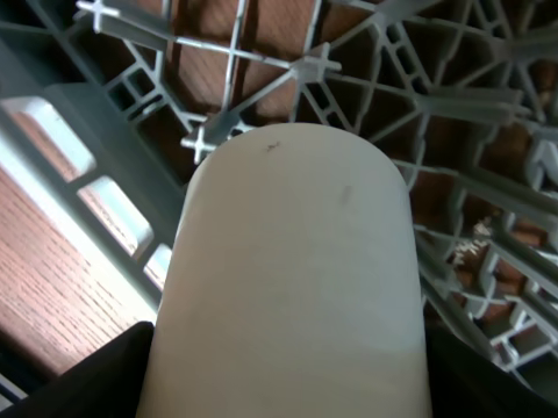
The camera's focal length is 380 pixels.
Let me know the depth of point x=444, y=139. The estimated depth of point x=444, y=139 from the camera is 22.7 centimetres.
Let me know the depth of point x=133, y=228. Seen from the camera, point x=133, y=228 lies at a depth of 18.1 centimetres.
How far back from the lens is point x=345, y=358? Point x=345, y=358 is at a depth of 6.6 centimetres.
Tell me how far into the scene point x=104, y=296 sits, measured from the camera. The distance from the camera to point x=104, y=296 is 26.0 centimetres.
